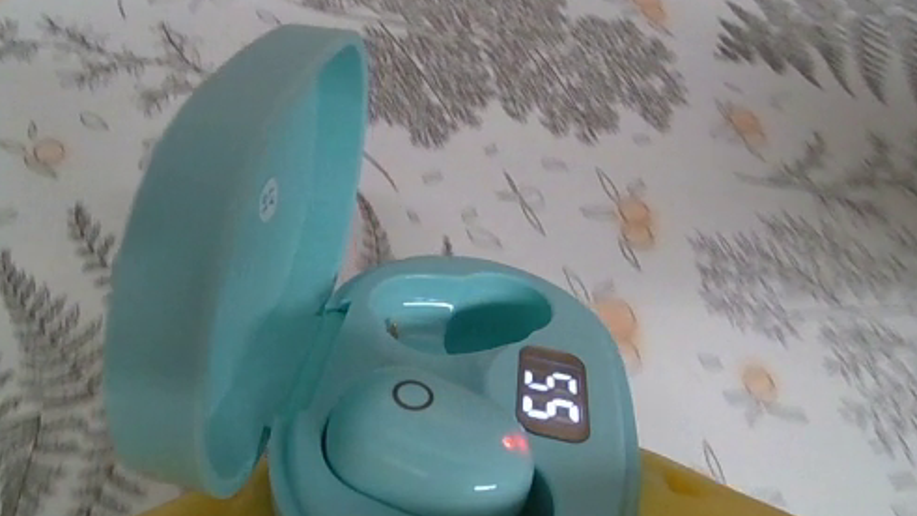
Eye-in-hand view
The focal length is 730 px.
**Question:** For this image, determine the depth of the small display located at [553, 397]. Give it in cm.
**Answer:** ~8.3 cm

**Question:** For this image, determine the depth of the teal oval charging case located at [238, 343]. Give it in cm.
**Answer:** ~7.6 cm

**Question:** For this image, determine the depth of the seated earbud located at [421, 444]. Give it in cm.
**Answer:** ~6.8 cm

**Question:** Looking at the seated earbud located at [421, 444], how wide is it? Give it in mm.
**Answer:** ~13 mm

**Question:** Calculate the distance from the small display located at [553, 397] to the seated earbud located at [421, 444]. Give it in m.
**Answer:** ~0.022 m

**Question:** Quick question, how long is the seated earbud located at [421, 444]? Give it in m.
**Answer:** ~0.020 m

